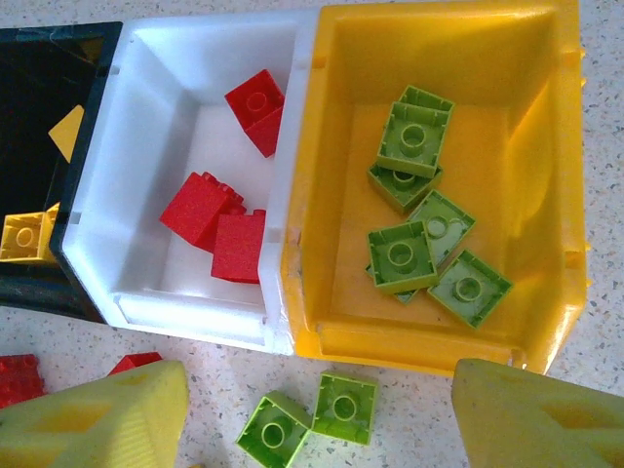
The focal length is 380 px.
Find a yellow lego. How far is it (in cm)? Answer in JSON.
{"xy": [21, 239], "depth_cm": 25.4}
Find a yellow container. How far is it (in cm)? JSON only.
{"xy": [419, 346], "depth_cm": 18.3}
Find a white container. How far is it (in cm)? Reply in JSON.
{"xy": [185, 312], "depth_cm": 21.4}
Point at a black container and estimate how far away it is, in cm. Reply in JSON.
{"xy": [39, 127], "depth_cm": 29.3}
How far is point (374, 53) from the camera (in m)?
0.21
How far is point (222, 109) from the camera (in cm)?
28.8
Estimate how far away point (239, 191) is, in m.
0.27
